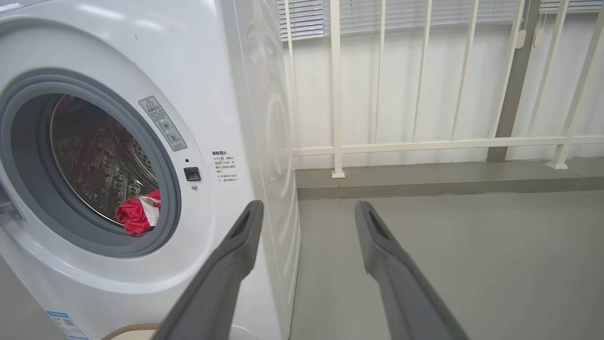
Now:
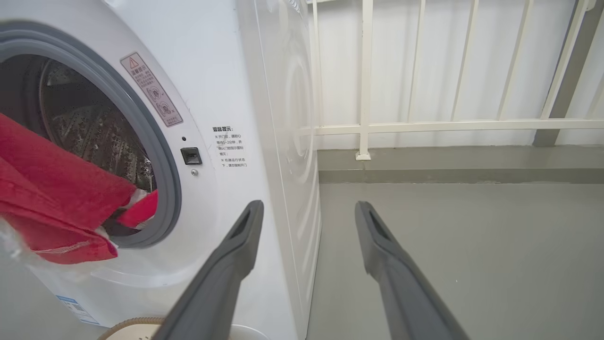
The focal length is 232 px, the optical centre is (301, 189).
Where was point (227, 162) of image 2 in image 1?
[222, 178]
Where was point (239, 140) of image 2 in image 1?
[232, 160]
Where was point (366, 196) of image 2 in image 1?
[342, 210]
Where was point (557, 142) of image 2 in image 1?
[507, 158]
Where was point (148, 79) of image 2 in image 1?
[161, 115]
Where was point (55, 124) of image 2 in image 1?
[57, 148]
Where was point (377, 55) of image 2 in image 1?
[346, 86]
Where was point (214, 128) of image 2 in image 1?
[213, 152]
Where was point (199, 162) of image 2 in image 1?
[198, 179]
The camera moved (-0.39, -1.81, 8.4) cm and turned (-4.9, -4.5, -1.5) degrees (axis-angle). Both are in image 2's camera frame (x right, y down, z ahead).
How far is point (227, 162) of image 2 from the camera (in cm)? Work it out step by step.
Same point in image 1: (222, 178)
Lens distortion: small
With the camera's turn undone = (222, 178) rotated by (4.9, 4.5, 1.5) degrees = (242, 157)
Shift in x = 242 - 227 = 15 px
Pixels from centre = 242 - 301 = -59 px
Depth = (focal length * move right - pixels from centre * move ahead) / shift = (232 * (-0.39) - (-59) * 8.4) / 15 = (-90.48 - (-495.6)) / 15 = 405.12 / 15 = 27.0 cm
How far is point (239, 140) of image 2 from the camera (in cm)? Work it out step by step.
Same point in image 1: (232, 160)
Lens distortion: small
With the camera's turn undone = (232, 160) rotated by (4.9, 4.5, 1.5) degrees = (252, 139)
Shift in x = 252 - 239 = 13 px
Pixels from centre = 252 - 301 = -49 px
Depth = (focal length * move right - pixels from centre * move ahead) / shift = (232 * (-0.39) - (-49) * 8.4) / 13 = (-90.48 - (-411.6)) / 13 = 321.12 / 13 = 24.7 cm
